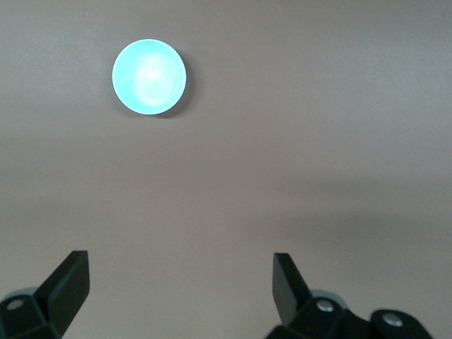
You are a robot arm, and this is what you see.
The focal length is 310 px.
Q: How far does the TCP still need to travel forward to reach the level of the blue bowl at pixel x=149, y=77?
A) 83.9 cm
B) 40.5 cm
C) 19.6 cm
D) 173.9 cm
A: B
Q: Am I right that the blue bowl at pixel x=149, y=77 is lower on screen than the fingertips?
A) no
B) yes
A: A
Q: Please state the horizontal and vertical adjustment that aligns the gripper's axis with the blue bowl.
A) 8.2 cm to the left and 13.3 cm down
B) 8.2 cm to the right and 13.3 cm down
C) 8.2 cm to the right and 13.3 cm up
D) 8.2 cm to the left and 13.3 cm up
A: D
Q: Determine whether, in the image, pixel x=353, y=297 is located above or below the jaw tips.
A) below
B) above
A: A
